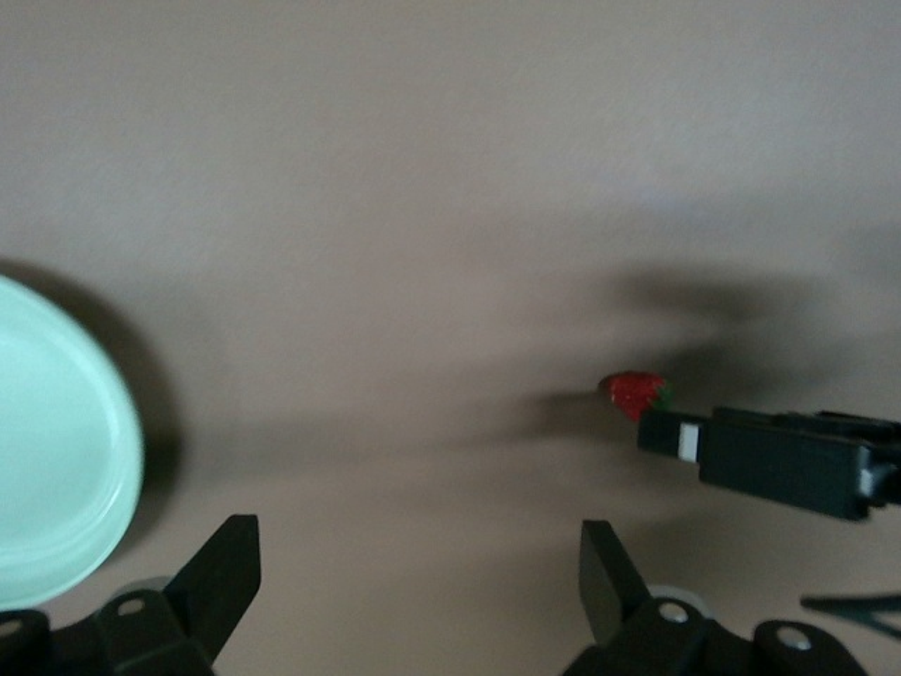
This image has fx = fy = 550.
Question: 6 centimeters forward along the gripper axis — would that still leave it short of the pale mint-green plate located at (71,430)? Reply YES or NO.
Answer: YES

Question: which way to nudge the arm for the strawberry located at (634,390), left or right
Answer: right

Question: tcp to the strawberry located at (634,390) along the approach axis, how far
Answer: 14 centimeters

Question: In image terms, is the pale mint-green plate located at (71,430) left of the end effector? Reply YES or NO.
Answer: YES

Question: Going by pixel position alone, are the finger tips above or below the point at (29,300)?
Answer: below

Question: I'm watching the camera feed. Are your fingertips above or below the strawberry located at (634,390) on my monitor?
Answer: below

